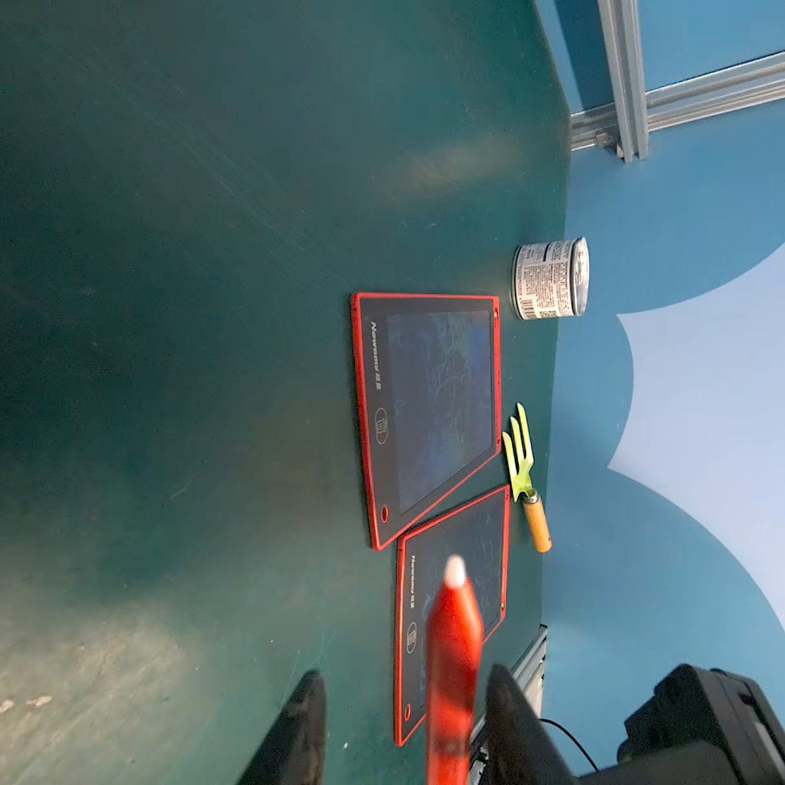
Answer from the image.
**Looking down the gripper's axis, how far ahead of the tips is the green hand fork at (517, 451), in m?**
Approx. 0.363 m

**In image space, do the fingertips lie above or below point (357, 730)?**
Above

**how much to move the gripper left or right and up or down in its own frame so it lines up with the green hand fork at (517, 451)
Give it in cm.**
12.3 cm to the right, 15.6 cm down

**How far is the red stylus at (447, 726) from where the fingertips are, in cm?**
Approx. 1.4 cm

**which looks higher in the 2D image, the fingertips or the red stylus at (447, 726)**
The fingertips

